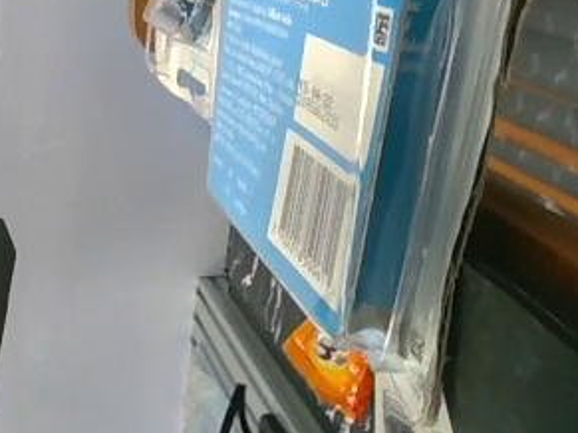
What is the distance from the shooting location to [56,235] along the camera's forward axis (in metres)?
0.74

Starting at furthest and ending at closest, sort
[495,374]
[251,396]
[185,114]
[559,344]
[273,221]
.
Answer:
[185,114] > [251,396] > [273,221] > [495,374] > [559,344]

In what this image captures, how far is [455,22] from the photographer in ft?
0.40

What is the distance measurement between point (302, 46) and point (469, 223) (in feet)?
0.15

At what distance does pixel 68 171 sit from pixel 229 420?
0.27m

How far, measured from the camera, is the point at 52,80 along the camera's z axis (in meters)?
0.68

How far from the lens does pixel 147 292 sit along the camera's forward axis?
2.649 ft

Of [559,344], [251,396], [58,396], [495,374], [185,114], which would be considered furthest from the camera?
[58,396]

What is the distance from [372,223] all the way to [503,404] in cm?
3.5

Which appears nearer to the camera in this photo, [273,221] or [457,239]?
[457,239]

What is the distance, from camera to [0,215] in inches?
28.11

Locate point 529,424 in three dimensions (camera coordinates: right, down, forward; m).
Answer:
(0.030, 0.026, 0.104)

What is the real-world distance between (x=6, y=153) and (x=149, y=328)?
0.808 feet

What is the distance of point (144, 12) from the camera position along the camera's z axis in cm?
30.7

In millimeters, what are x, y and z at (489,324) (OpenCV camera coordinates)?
(29, 15, 117)

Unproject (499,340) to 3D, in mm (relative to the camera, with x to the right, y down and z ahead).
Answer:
(29, 17, 113)

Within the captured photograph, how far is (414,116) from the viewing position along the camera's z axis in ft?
0.42

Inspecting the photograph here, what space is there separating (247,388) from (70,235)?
0.23 metres

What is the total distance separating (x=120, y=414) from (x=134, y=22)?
0.62 meters

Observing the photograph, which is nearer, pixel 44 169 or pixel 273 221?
pixel 273 221

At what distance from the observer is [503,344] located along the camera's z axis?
11.1 cm

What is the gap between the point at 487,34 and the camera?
0.393 ft

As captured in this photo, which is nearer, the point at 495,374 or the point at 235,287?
the point at 495,374
